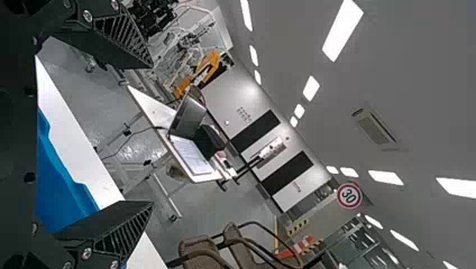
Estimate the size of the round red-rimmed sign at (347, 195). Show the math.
Actual size ~ 47.7 cm
Edges: (337, 195), (362, 195)
Size in pixels = 362 - 337 = 25 px
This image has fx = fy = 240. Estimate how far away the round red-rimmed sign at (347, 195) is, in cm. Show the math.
Depth = focal length * actual size / size in pixels = 240 * 47.7 / 25 = 457.9 cm
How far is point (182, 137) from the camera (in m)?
1.35
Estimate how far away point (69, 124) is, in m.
0.48
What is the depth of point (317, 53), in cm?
408.3
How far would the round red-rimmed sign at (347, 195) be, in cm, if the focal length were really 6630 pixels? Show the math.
Depth = focal length * actual size / size in pixels = 6630 * 47.7 / 25 = 12650.0 cm
